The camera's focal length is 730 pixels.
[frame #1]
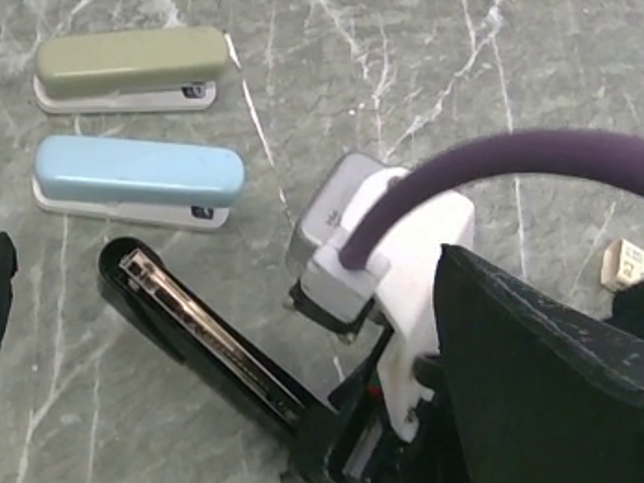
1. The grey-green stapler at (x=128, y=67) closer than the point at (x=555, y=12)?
Yep.
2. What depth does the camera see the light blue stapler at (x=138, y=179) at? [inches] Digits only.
13.8
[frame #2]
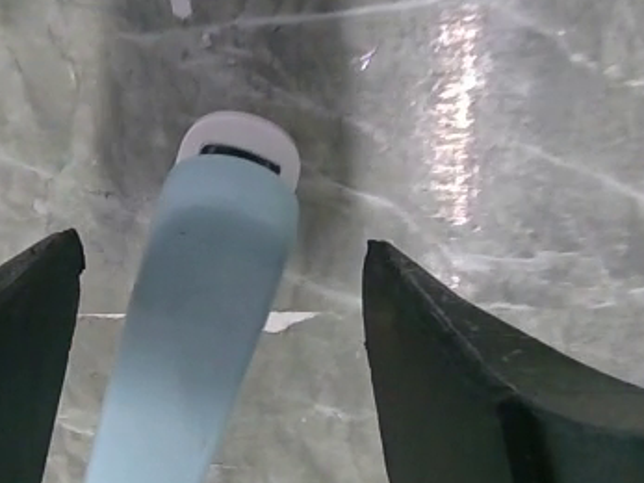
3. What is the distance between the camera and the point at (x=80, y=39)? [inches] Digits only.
6.6
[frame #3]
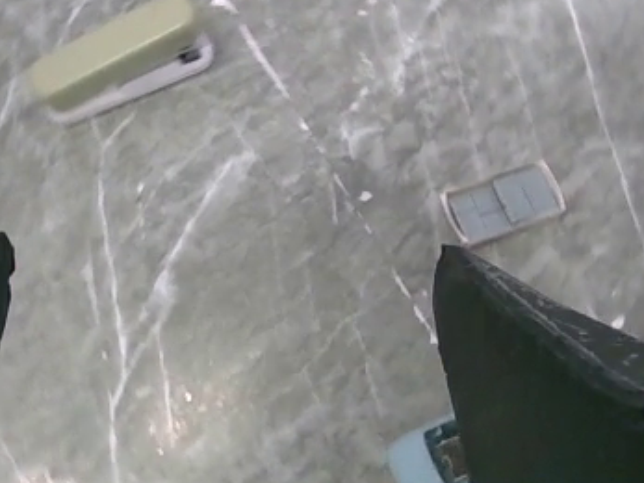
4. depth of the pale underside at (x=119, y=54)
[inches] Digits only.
15.3
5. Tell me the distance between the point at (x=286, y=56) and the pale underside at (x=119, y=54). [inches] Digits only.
4.0
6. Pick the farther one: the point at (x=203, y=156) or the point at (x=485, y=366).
point at (x=203, y=156)
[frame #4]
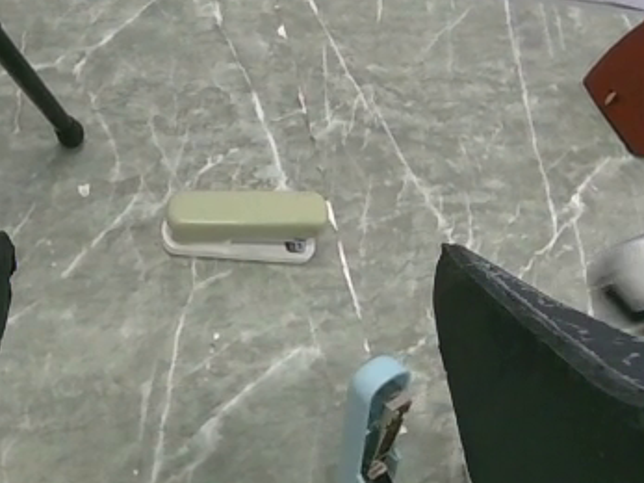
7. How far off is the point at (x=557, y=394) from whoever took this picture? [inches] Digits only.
3.8
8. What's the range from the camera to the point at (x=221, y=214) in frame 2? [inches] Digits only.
5.3
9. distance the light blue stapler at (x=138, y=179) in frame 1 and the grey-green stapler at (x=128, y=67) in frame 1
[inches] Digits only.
2.6
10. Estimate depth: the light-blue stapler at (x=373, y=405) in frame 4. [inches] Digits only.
14.0
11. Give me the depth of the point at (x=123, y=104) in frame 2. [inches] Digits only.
6.9
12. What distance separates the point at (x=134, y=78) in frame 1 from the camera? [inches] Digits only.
14.9
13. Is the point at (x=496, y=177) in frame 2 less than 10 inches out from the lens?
Yep.
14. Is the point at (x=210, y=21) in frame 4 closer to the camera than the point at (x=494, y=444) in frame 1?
Nope.
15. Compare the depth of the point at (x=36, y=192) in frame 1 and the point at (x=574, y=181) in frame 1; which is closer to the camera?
point at (x=36, y=192) in frame 1
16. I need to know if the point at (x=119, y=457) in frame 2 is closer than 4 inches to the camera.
Nope.
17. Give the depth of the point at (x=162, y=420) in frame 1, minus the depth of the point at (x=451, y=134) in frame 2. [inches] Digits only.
6.9
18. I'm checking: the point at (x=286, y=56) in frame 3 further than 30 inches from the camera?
Nope.
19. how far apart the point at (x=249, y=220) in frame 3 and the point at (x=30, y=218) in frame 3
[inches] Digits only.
5.0
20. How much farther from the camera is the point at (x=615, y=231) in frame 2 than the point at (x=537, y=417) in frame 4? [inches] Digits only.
3.7
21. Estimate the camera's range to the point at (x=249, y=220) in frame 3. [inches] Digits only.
15.9
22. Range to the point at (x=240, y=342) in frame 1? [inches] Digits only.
13.7
